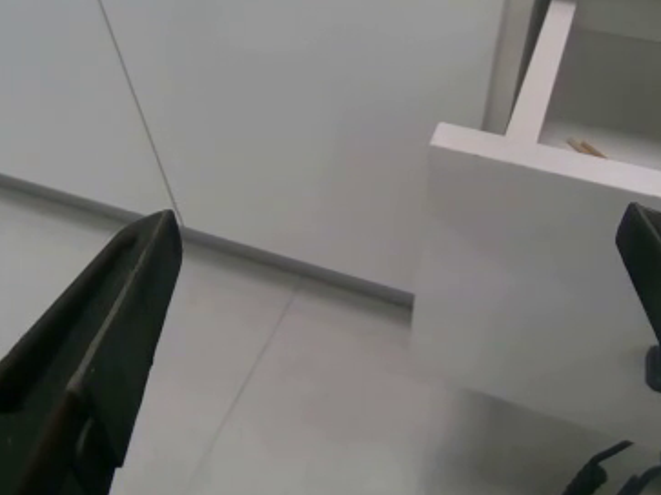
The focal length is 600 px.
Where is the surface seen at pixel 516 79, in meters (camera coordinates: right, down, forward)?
(0.152, -0.138, 0.483)

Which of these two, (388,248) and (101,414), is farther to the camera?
(388,248)

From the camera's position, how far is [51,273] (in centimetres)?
89.7

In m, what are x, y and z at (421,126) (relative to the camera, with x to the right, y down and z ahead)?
(0.084, -0.112, 0.552)

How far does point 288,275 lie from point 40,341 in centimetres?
78.5

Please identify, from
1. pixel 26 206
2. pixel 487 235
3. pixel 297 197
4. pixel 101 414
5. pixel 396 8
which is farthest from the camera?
pixel 26 206

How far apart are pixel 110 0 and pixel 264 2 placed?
0.540 feet

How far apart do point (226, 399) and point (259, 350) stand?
0.254ft

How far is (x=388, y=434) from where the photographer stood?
2.373 ft

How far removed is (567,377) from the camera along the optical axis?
35.2 cm

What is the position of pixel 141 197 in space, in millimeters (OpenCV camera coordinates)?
(-248, -66, 793)

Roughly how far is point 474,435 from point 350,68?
0.457 m

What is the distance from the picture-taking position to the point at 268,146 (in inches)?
25.24

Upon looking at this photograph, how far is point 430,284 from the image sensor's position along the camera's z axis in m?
0.334

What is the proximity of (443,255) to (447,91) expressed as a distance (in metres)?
0.249

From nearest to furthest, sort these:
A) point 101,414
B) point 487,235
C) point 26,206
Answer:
point 101,414
point 487,235
point 26,206

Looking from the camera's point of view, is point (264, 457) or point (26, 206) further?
point (26, 206)

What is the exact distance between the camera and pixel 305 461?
71.1 centimetres

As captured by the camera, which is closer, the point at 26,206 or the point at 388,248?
the point at 388,248

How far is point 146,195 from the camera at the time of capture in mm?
786

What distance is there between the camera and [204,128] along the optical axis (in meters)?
0.657

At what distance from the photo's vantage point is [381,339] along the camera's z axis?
0.800m

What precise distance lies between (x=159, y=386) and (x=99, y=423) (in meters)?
0.739
